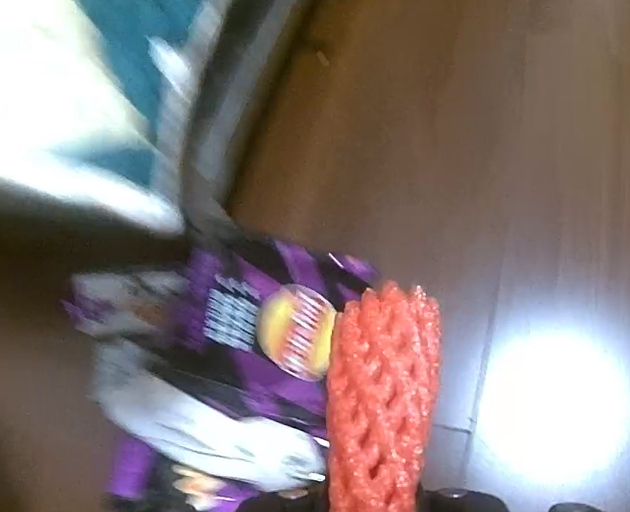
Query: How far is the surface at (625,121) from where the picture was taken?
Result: 43.9 cm from the camera.
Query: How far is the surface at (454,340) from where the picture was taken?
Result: 38.1 cm from the camera.
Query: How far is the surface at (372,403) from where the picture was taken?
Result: 10.1 cm from the camera.
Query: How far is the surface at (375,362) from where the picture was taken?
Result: 10.6 cm from the camera.
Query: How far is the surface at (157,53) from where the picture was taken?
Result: 23.2 cm from the camera.
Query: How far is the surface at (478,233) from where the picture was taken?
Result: 41.4 cm from the camera.
